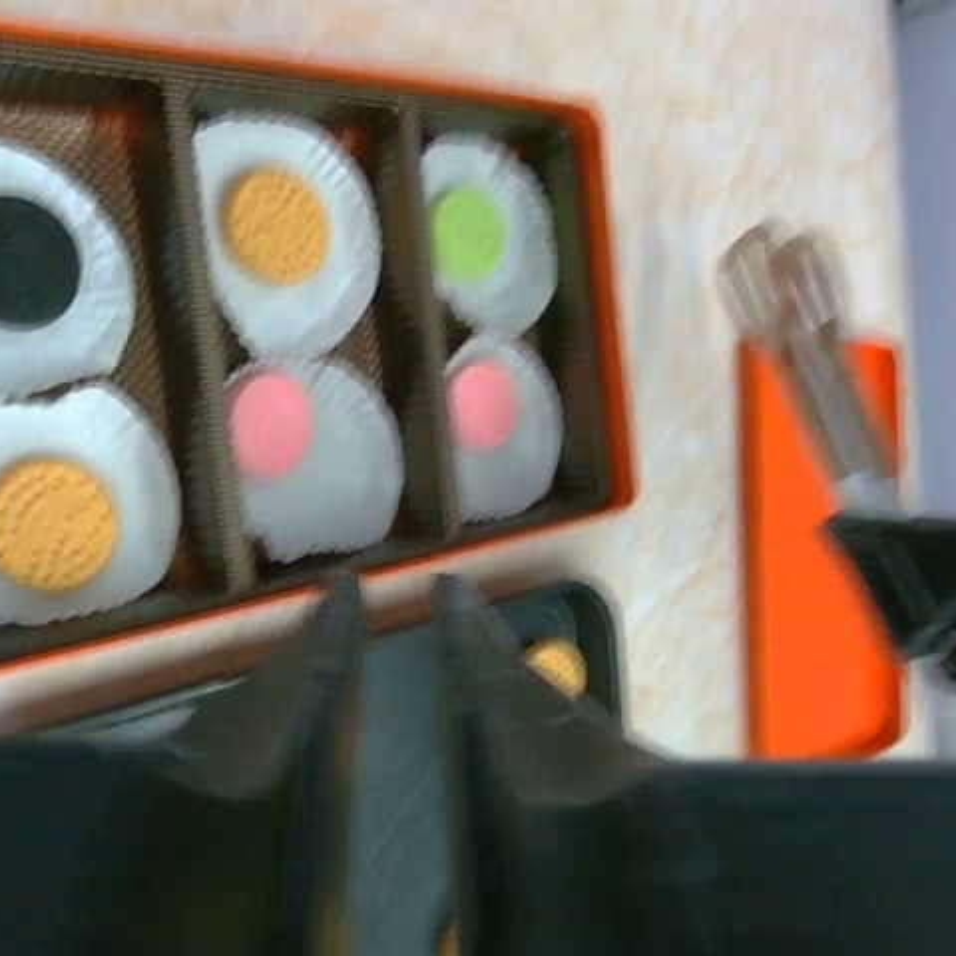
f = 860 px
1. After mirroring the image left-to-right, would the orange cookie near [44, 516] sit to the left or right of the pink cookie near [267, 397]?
right
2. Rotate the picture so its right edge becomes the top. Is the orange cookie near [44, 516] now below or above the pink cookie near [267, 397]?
below
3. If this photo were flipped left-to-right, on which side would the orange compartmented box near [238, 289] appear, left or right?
right
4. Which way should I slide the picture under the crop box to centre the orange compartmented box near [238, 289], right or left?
right
